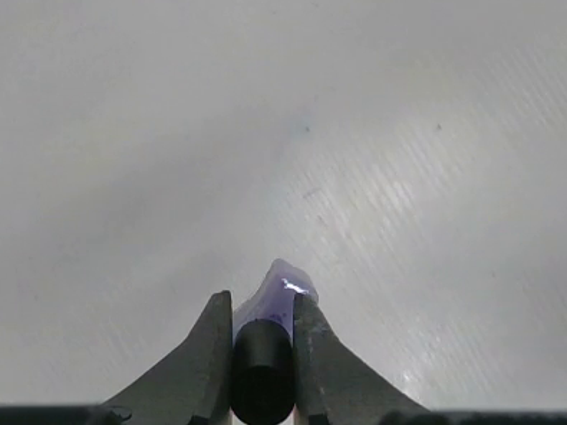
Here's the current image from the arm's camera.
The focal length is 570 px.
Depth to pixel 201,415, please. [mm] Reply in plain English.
Pixel 201,415 sits 73 mm from the camera.
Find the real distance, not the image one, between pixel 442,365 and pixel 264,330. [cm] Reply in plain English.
The segment joining pixel 442,365 and pixel 264,330 has a length of 23.5 cm.
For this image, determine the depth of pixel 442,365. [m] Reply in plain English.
The distance from the camera to pixel 442,365 is 0.337 m.
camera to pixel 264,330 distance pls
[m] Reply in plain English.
The estimated depth of pixel 264,330 from the camera is 0.135 m.
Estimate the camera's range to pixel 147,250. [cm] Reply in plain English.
The distance from the camera to pixel 147,250 is 33.0 cm.
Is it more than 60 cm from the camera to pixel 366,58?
No.
